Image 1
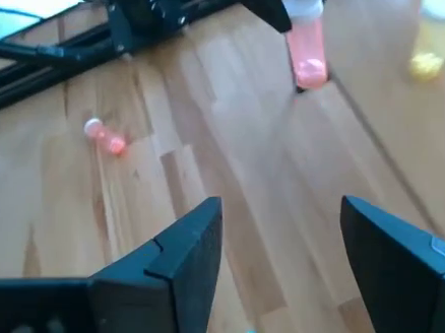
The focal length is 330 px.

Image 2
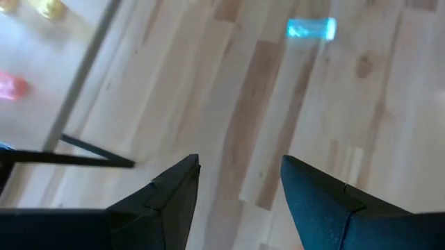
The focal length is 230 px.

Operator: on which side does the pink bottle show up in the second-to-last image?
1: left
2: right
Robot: 2
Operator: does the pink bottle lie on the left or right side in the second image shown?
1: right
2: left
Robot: 2
